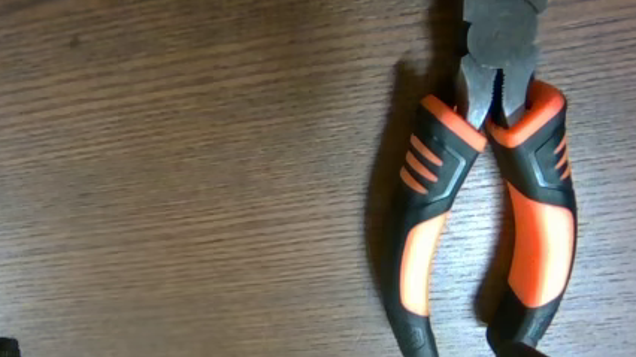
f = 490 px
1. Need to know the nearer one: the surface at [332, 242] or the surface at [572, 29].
The surface at [572, 29].
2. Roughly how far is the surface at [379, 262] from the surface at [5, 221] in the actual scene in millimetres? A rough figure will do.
123 mm.
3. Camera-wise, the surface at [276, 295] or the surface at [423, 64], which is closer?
The surface at [423, 64].
